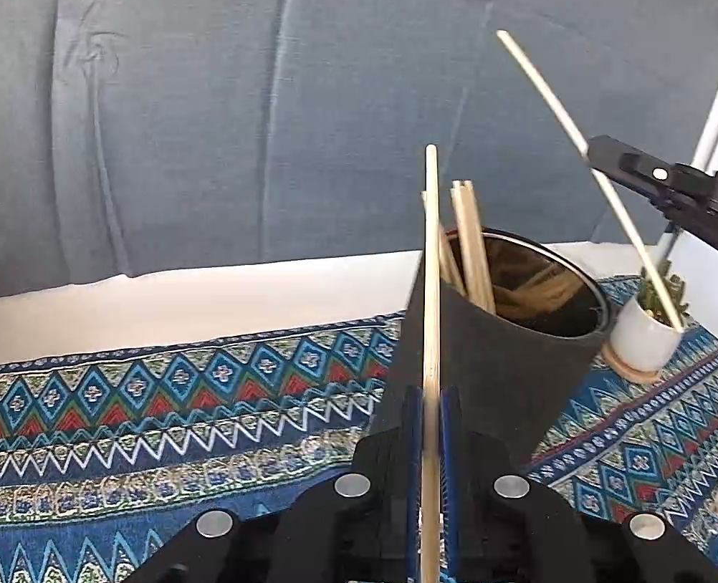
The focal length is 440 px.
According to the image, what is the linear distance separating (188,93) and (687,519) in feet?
1.789

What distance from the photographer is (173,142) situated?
34.1 centimetres

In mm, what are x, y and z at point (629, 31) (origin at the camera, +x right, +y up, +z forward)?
(341, 350, 424)

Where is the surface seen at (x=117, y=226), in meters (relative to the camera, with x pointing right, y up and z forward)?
(-0.228, 0.059, 0.364)

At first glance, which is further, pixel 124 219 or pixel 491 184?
pixel 491 184

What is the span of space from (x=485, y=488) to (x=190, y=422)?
25.8 cm

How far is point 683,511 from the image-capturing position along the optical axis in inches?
10.20

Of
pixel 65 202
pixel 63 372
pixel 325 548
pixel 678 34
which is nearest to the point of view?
pixel 325 548

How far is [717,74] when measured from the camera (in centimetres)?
53.3

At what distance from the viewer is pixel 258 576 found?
0.219 ft

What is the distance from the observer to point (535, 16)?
0.379 meters

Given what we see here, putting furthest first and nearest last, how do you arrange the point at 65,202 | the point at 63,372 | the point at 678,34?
the point at 678,34
the point at 65,202
the point at 63,372

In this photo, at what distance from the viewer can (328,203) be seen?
1.442ft

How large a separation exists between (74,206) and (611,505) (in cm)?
51.4

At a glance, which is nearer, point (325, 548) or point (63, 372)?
point (325, 548)

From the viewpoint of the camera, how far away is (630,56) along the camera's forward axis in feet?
1.480

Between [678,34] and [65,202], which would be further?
[678,34]

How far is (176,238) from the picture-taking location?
1.305 feet

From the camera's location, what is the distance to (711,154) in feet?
2.173

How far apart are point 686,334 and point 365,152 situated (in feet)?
1.669

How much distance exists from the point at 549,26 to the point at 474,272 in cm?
35.3

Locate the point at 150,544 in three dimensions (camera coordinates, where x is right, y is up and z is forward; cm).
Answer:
(-12.8, -14.6, 20.8)

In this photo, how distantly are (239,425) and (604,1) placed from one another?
0.589 metres
